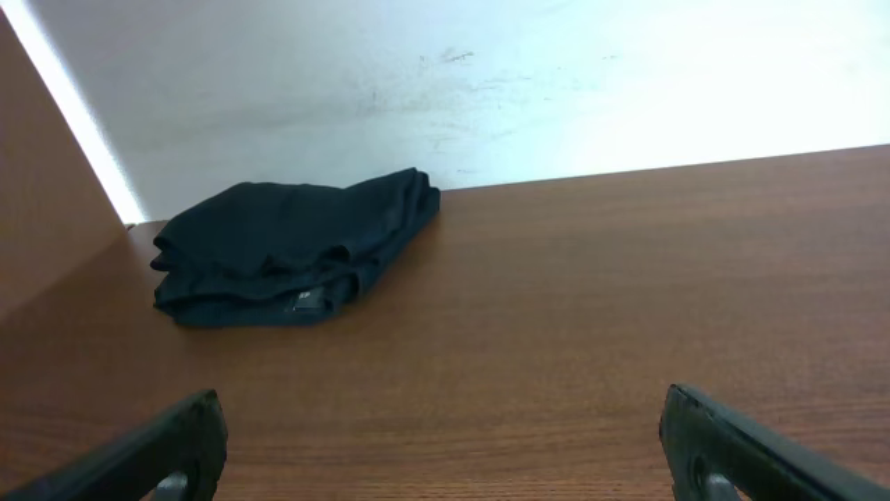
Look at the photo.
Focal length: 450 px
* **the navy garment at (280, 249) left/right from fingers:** 17.6 centimeters left
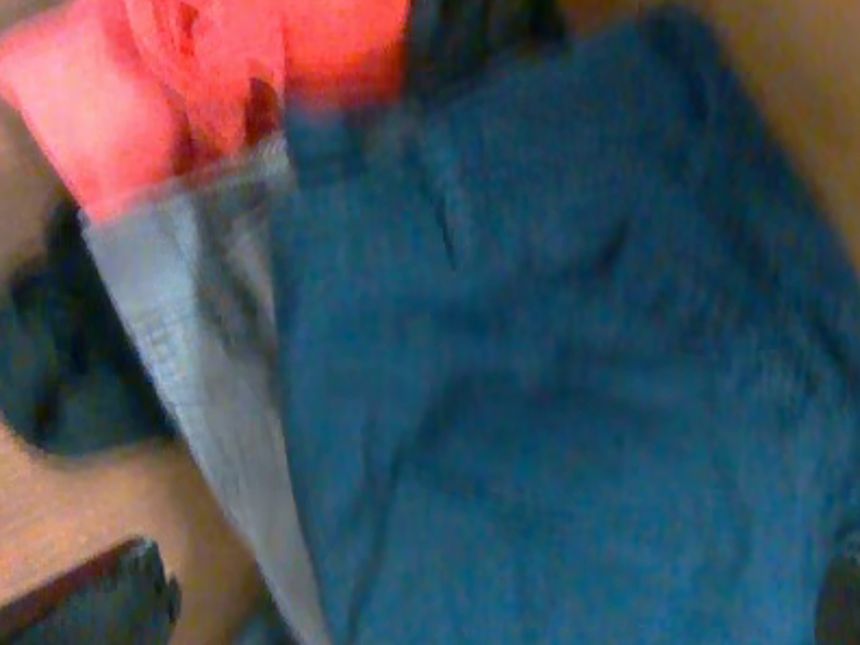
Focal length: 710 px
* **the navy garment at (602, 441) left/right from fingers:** 3.4 centimeters right
